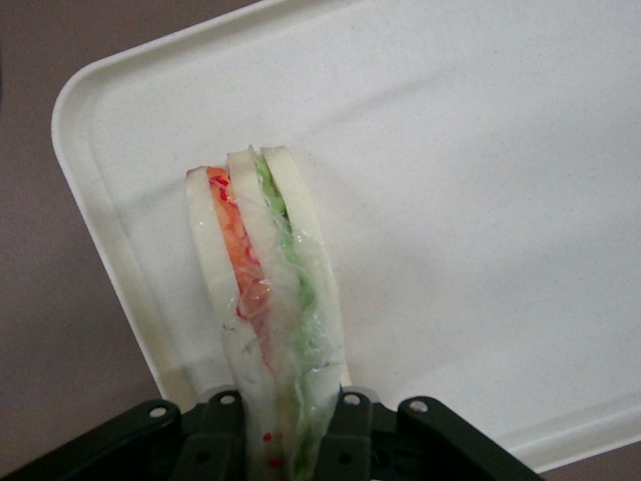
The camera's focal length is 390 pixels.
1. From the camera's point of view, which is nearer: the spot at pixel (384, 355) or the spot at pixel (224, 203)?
The spot at pixel (224, 203).
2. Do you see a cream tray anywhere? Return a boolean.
True
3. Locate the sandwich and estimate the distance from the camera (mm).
(262, 301), 122 millimetres
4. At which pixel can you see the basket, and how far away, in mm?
Can't see any basket.
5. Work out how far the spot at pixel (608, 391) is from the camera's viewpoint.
About 214 millimetres.
